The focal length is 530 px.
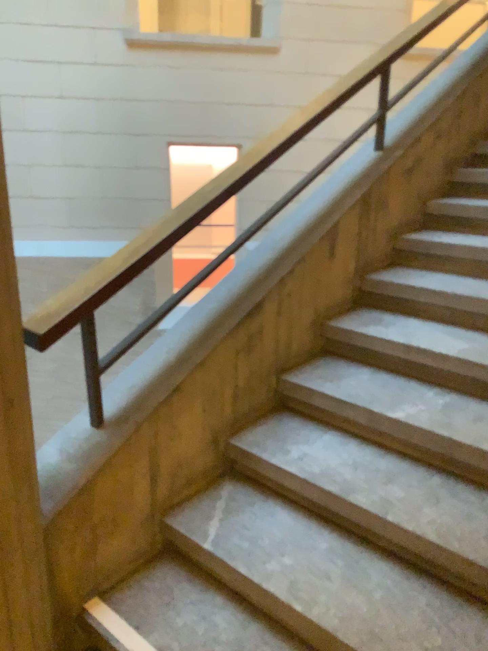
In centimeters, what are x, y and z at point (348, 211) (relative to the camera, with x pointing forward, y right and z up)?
(234, 46, 47)

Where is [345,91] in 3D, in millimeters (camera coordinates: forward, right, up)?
(2254, 436, 962)

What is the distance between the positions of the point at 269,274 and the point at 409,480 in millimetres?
893

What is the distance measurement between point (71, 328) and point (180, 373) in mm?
384

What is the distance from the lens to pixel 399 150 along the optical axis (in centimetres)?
263

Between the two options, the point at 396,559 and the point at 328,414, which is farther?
the point at 328,414

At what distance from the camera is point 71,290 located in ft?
5.01

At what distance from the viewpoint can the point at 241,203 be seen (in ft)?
6.68

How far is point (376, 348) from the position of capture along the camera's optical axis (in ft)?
7.23

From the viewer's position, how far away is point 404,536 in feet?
5.06

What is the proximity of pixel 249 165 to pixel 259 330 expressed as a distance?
2.01ft

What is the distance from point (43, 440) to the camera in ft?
5.46

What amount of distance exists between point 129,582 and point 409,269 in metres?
1.85

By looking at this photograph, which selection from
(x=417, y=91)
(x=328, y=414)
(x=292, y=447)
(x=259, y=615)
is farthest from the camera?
(x=417, y=91)

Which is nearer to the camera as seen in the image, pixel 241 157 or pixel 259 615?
pixel 259 615

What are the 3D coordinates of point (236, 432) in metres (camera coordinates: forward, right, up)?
(2.02, -0.03, -0.43)

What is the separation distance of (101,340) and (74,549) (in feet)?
2.03

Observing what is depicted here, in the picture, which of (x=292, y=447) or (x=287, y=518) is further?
(x=292, y=447)

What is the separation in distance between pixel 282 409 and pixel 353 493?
1.85 ft

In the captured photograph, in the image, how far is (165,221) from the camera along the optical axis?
67.0 inches

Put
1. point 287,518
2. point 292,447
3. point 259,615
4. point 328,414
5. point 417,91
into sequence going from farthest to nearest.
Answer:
point 417,91 > point 328,414 > point 292,447 > point 287,518 > point 259,615

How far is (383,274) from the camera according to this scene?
2580mm

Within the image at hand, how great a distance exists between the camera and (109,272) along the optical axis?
1.57m
